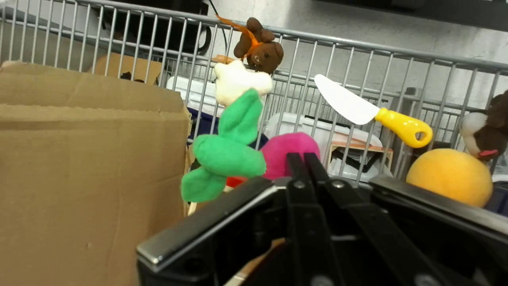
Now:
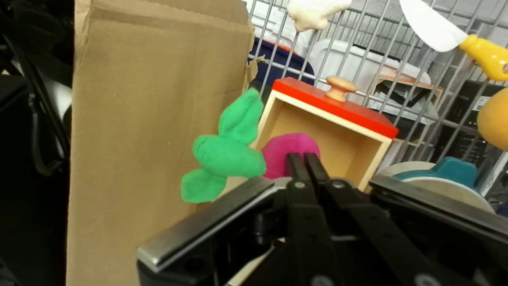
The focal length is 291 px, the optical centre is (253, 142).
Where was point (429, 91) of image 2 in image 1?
[382, 154]
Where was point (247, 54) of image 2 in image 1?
[185, 139]
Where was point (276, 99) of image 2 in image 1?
hidden
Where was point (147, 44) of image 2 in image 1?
[54, 146]
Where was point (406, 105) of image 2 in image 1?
[362, 168]
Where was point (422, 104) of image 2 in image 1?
[377, 167]
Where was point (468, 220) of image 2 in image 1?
on the gripper
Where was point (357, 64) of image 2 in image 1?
[311, 134]
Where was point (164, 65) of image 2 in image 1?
[77, 164]
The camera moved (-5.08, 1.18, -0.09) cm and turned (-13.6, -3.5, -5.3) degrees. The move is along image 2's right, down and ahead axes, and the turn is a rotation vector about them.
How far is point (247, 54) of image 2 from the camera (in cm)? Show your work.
In image 1: (185, 139)
Lens distortion: small
Without the rotation = (185, 139) rotated by (13.6, 3.5, 5.3) degrees = (205, 63)
Shift in x = 205 - 247 = -42 px
Pixels from centre = 205 - 253 = -48 px
Depth = (focal length * move right - pixels from centre * move ahead) / shift = (291 * (-5.08) - (-48) * (-0.09)) / (-42) = (-1478.28 - 4.32) / (-42) = -1482.6 / (-42) = 35.3 cm
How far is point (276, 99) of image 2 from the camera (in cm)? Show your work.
In image 1: hidden, so can't triangulate
Estimated depth ≈ 27.9 cm
